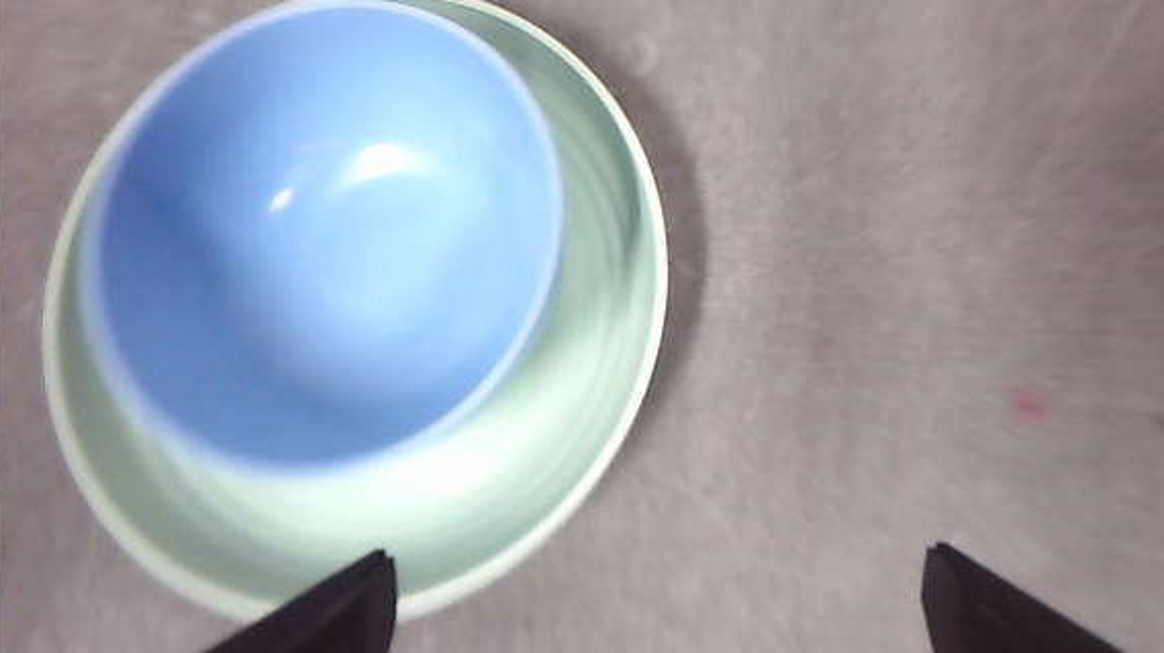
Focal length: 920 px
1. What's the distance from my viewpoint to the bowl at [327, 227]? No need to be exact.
31 centimetres
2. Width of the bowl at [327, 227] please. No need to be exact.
14 centimetres
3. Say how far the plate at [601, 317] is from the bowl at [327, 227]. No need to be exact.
10 centimetres
